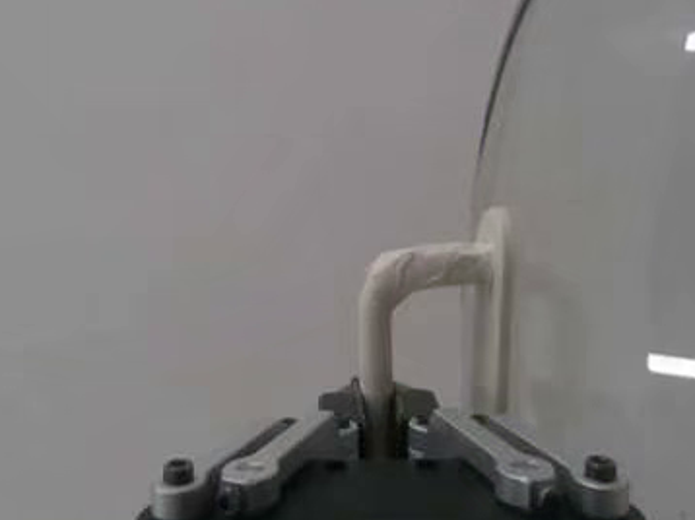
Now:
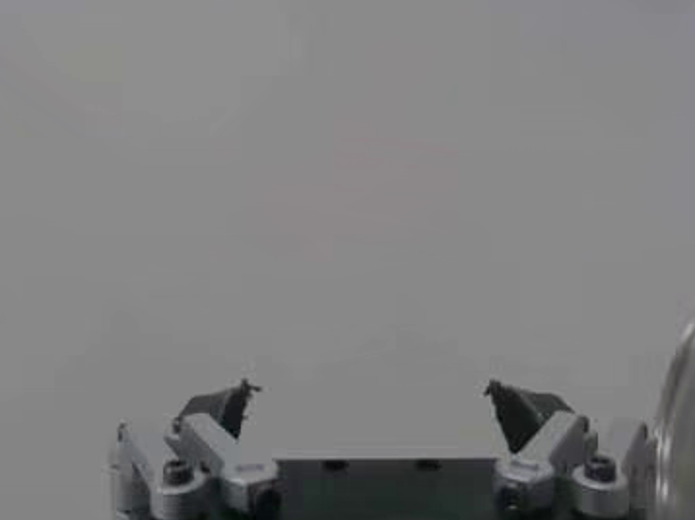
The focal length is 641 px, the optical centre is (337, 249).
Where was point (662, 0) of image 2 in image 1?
out of view
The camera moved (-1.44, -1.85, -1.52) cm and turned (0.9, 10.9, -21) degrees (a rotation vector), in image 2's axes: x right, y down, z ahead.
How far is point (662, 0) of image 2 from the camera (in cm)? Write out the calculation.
In image 1: out of view, so can't triangulate
Depth by eye ≈ 63.9 cm
